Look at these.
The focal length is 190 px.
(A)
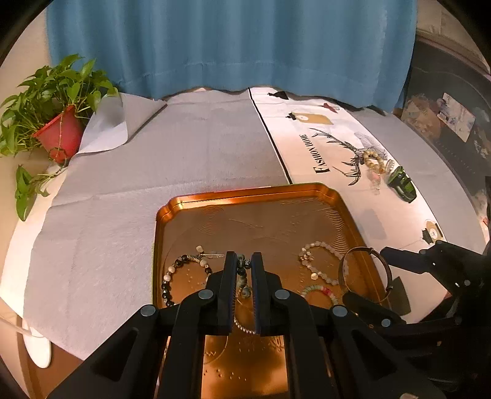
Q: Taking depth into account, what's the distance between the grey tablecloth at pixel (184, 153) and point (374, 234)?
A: I'd say 34 cm.
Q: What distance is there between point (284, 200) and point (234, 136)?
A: My estimate is 18 cm.
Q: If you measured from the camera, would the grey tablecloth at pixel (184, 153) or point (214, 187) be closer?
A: Point (214, 187) is nearer the lens.
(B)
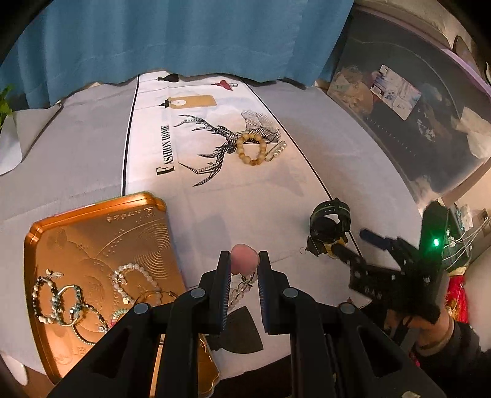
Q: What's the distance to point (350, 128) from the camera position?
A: About 47 cm from the camera.
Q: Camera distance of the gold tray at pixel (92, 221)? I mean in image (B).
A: Somewhere near 19 cm.
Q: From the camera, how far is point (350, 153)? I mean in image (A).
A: 34 cm.
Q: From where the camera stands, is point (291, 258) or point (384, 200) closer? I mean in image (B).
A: point (291, 258)
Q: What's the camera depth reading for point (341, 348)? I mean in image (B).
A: Maybe 4 cm.
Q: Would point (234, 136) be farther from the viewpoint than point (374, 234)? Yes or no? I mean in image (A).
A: yes
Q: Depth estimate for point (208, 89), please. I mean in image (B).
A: Its depth is about 42 cm.
